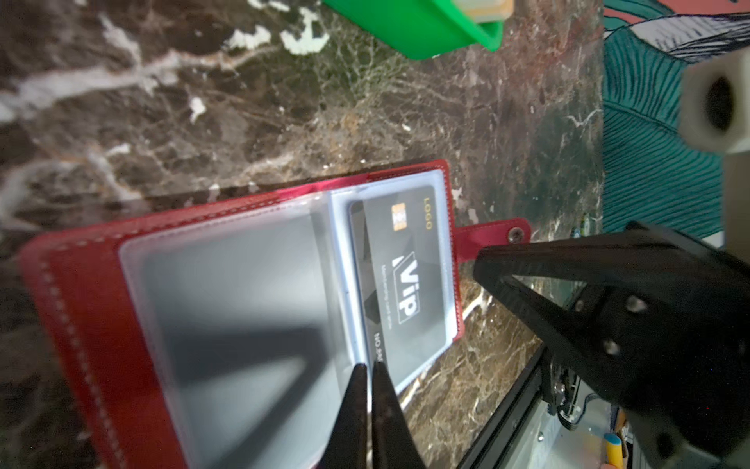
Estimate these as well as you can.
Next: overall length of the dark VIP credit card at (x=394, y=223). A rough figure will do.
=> 8 cm
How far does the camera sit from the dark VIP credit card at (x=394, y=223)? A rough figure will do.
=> 12 cm
